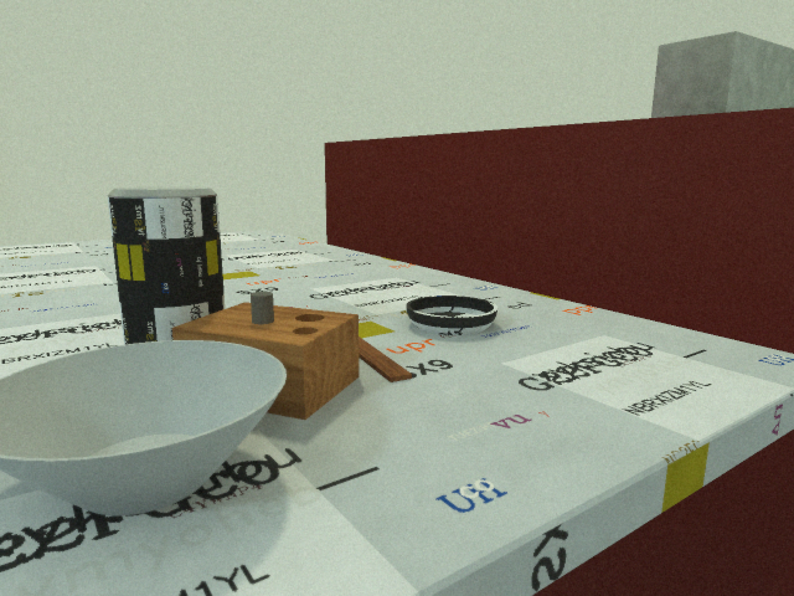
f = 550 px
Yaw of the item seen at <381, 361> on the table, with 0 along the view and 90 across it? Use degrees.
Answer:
26
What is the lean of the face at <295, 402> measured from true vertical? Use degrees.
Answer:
0
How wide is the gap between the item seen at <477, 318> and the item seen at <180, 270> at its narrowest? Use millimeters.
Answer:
154
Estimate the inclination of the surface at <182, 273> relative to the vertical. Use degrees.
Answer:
0
